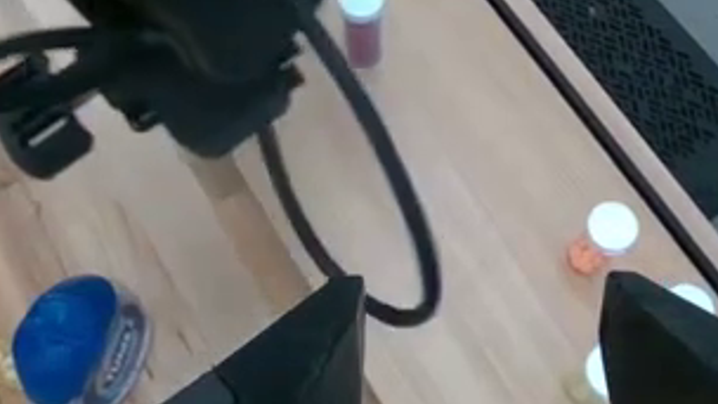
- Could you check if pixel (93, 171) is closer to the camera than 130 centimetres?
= yes
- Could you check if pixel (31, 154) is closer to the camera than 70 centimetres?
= yes
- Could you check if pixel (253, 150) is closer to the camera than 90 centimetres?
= yes
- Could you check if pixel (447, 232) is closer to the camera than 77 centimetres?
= yes
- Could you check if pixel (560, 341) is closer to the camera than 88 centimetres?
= yes
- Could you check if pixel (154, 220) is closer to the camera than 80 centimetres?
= yes
